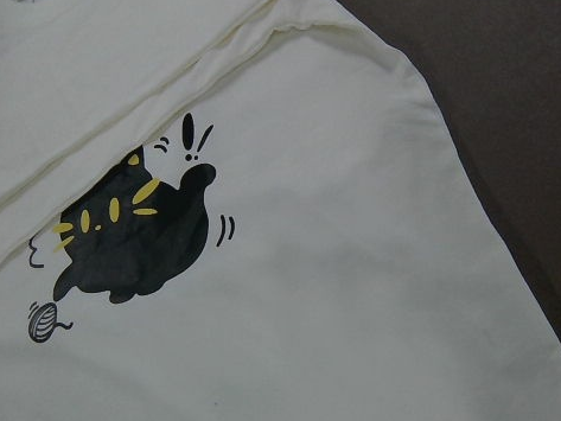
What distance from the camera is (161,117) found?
0.423 m

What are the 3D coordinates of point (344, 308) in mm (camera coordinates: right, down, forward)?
(38, 58, 318)

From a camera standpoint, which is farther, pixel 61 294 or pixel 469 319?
pixel 61 294

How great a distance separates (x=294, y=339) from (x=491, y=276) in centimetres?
12.1

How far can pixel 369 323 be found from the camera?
308mm

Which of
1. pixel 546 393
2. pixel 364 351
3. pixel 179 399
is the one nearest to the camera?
pixel 546 393

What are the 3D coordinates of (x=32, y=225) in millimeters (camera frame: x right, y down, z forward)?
(-201, 13, 463)

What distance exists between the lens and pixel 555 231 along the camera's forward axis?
0.275 metres

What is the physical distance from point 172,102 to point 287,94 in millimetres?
96

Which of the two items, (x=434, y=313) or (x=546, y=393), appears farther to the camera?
(x=434, y=313)

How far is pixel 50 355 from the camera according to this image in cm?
41.9

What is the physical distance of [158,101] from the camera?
16.86 inches

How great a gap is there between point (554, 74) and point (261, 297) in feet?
0.704

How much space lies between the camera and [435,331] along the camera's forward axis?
0.289m

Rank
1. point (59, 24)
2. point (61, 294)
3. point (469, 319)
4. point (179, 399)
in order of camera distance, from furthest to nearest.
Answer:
1. point (59, 24)
2. point (61, 294)
3. point (179, 399)
4. point (469, 319)

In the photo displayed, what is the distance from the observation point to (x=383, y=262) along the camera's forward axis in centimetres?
31.3

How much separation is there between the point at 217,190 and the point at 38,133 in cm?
20.0

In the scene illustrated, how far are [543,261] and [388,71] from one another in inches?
5.89

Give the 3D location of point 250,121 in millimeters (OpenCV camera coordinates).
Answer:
(-20, -62, 386)

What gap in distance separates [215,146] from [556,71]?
0.224 metres

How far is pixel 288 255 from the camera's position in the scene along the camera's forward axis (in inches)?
13.54

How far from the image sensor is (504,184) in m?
0.294
